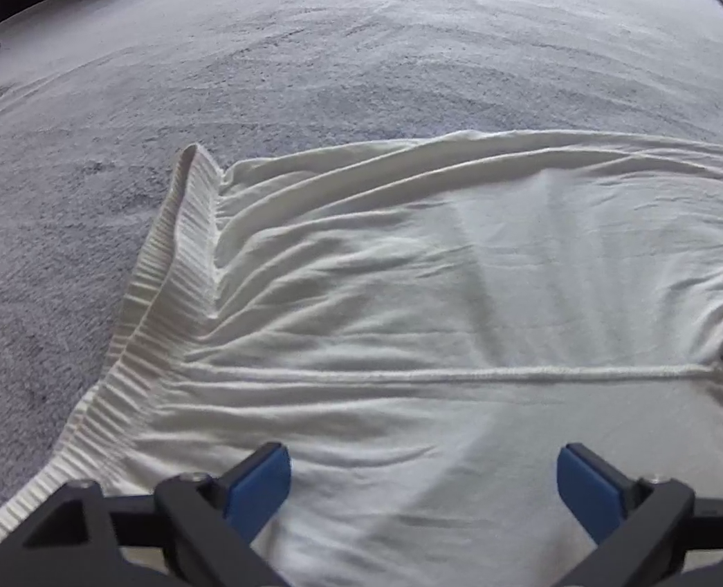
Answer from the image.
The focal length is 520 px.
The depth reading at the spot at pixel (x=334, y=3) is 55.1 cm.
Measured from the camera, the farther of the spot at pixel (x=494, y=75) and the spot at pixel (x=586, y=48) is the spot at pixel (x=586, y=48).
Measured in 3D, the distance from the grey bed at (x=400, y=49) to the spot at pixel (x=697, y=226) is 29.3 cm.
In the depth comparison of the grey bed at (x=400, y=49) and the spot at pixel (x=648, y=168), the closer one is the spot at pixel (x=648, y=168).
